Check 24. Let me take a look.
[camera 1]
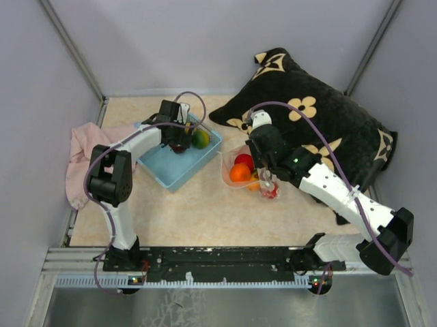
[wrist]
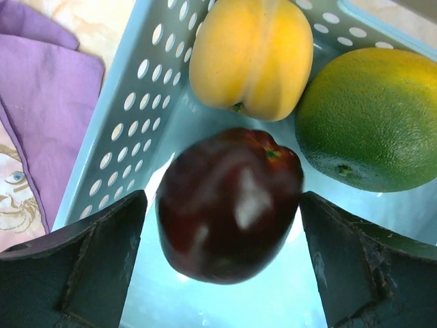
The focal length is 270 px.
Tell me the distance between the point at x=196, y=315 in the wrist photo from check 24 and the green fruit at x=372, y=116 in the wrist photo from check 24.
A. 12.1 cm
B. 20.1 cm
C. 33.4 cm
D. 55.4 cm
B
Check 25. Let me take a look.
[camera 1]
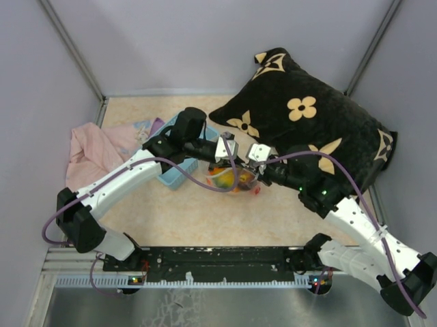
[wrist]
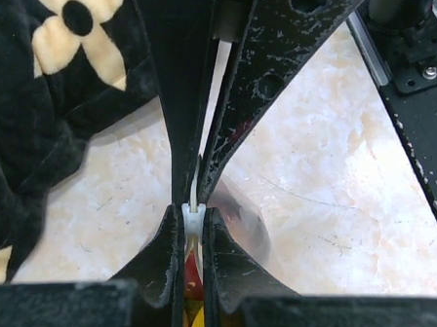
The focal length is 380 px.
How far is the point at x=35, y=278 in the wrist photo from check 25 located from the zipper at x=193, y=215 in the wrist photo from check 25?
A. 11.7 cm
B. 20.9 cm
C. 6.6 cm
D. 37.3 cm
D
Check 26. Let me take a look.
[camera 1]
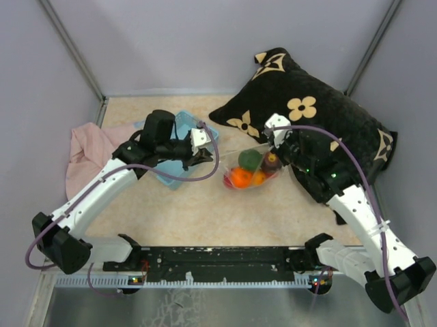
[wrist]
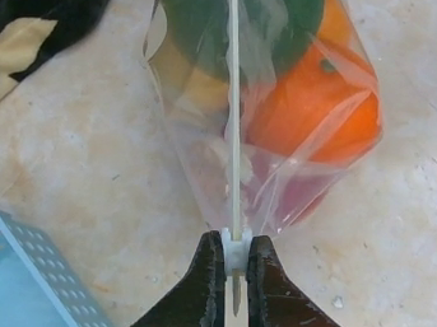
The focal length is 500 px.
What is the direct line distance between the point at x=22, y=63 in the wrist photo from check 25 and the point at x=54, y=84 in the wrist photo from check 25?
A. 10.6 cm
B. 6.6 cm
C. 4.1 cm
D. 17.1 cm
C
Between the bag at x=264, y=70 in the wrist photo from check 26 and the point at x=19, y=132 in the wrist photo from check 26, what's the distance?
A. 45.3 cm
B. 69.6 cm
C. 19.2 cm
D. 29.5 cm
D
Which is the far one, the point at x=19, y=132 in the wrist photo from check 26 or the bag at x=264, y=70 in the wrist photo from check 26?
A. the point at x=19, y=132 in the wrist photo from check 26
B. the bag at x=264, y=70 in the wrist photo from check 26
A
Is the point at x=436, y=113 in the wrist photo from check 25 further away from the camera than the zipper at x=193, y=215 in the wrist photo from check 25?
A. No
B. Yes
B
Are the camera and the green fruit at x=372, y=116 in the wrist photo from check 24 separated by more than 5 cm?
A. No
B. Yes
B
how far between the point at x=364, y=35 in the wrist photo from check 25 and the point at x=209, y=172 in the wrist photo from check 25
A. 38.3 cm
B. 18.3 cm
A
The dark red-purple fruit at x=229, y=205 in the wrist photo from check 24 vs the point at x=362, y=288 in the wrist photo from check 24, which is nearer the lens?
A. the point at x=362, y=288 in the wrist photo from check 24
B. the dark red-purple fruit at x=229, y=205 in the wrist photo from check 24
A
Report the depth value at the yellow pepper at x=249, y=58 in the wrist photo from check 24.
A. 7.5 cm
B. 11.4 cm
B
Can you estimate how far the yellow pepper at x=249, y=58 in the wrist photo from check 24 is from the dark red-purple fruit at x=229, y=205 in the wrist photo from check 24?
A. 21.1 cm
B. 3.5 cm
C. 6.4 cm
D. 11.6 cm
C
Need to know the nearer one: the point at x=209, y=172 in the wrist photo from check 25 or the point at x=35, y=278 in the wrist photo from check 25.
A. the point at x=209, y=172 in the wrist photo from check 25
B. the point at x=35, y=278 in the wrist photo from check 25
A
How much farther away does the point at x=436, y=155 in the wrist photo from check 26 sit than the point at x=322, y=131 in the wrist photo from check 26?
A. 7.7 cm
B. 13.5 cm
B
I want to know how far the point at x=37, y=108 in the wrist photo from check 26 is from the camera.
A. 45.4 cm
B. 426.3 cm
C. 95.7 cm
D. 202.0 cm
A
